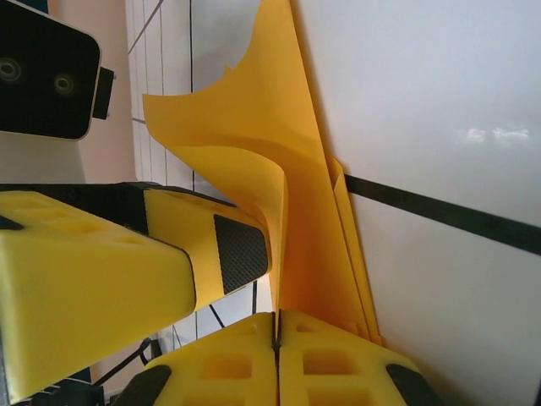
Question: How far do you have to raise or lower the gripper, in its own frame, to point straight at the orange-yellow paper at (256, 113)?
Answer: 5.0 cm up

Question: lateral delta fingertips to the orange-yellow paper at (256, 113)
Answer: 0.7 cm to the left

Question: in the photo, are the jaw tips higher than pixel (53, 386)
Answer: yes

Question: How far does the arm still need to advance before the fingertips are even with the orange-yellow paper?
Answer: 4.7 cm

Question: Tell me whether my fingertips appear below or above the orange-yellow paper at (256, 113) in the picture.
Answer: below

